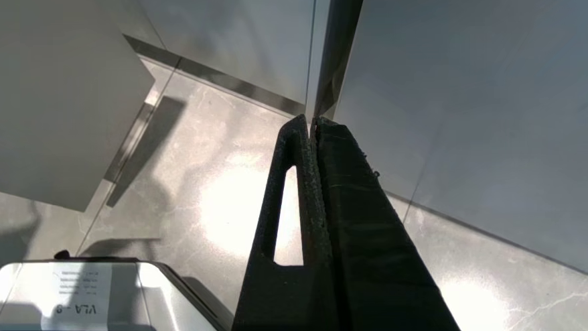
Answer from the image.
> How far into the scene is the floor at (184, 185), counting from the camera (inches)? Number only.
34.4
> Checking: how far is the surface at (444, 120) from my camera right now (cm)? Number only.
47.0
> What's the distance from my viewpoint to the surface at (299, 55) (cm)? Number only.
64.2
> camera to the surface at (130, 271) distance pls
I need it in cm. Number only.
63.4
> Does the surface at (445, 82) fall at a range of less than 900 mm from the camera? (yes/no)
yes
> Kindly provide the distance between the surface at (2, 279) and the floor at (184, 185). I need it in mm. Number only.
346
